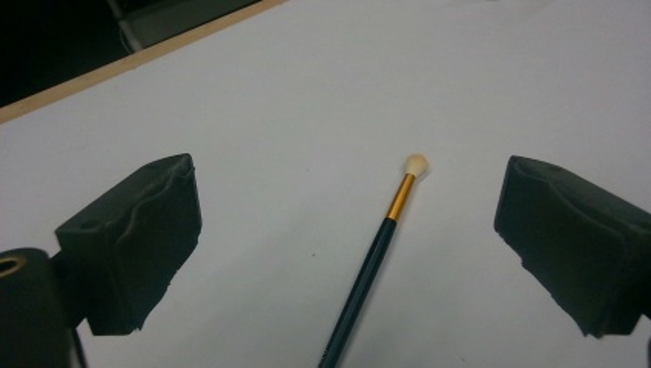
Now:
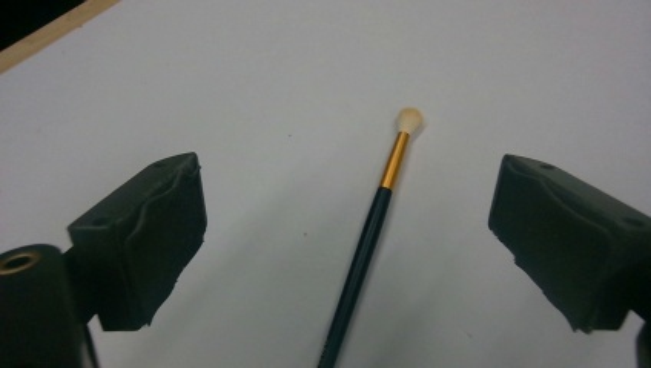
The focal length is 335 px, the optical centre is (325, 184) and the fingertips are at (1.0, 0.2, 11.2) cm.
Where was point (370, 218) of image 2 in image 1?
[375, 245]
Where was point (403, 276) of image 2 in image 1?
[403, 299]
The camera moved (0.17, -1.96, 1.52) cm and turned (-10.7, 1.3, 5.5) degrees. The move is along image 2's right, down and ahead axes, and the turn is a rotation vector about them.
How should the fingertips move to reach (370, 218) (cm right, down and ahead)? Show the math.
Same point in image 1: (375, 245)
Lens distortion: small
Without the rotation = (375, 245) rotated by (10.7, -1.3, -5.5) degrees = (369, 177)
Parallax in y = 177 - 218 = -41 px
Pixels from centre = 177 - 184 = -7 px
Depth = (focal length × move down - pixels from centre × move ahead) / parallax = (335 × (-1.96) - (-7) × 1.52) / (-41) = (-656.6 - (-10.64)) / (-41) = -645.96 / (-41) = 15.8 cm
Right of the camera = (x - centre x) × depth / focal length = (370 - 325) × 15.8 / 335 = 2.1 cm
Down from the camera = (y - centre y) × depth / focal length = (218 - 184) × 15.8 / 335 = 1.6 cm
Offset = (right, down, depth) - fingertips = (2.1, 1.6, 15.8) - (1.0, 0.2, 11.2) = (1.1, 1.4, 4.6) cm
Would the fingertips close on that exact spot? no
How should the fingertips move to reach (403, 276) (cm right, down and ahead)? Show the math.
Same point in image 1: (403, 299)
Lens distortion: small
Without the rotation = (403, 299) rotated by (10.7, -1.3, -5.5) degrees = (399, 225)
Parallax in y = 225 - 276 = -51 px
Pixels from centre = 225 - 184 = 41 px
Depth = (focal length × move down - pixels from centre × move ahead) / parallax = (335 × (-1.96) - 41 × 1.52) / (-51) = (-656.6 - 62.32) / (-51) = -718.92 / (-51) = 14.1 cm
Right of the camera = (x - centre x) × depth / focal length = (403 - 325) × 14.1 / 335 = 3.3 cm
Down from the camera = (y - centre y) × depth / focal length = (276 - 184) × 14.1 / 335 = 3.9 cm
Offset = (right, down, depth) - fingertips = (3.3, 3.9, 14.1) - (1.0, 0.2, 11.2) = (2.3, 3.7, 2.9) cm
Would the fingertips close on that exact spot? no
